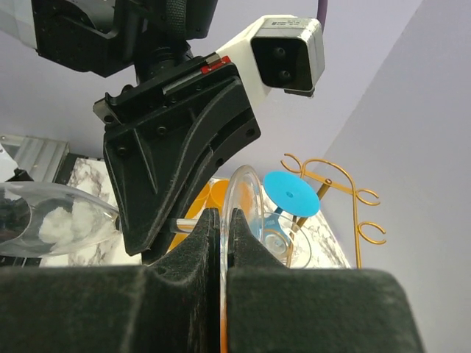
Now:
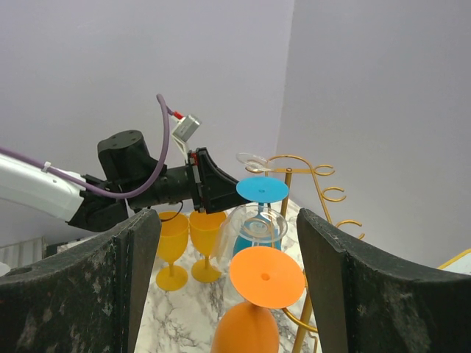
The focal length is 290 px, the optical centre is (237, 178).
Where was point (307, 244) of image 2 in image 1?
on the gripper
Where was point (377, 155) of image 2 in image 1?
[438, 211]
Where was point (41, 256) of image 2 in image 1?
[59, 160]
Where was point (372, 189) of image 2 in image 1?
[413, 243]
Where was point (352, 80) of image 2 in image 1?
[451, 118]
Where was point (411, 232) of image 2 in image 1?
[436, 308]
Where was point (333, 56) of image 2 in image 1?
[441, 82]
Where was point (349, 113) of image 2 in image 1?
[428, 152]
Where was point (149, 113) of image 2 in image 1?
hidden
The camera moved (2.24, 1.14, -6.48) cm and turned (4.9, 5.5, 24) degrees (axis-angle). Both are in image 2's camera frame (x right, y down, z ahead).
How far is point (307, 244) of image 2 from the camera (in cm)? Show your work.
Match in image 1: it moves with the camera, so can't triangulate
Depth by eye: about 12.7 cm
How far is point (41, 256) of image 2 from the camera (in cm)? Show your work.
Match in image 1: (59, 160)
Lens distortion: small
Without the rotation = (59, 160) rotated by (-4.9, -5.5, -24) degrees = (31, 269)
Shift in y = 269 - 256 = 13 px
Pixels from centre = 269 - 178 = 91 px
Depth = (focal length * move down - pixels from centre * move ahead) / shift = (290 * 1.14 - 91 * (-6.48)) / 13 = (330.6 - (-589.68)) / 13 = 920.28 / 13 = 70.8 cm
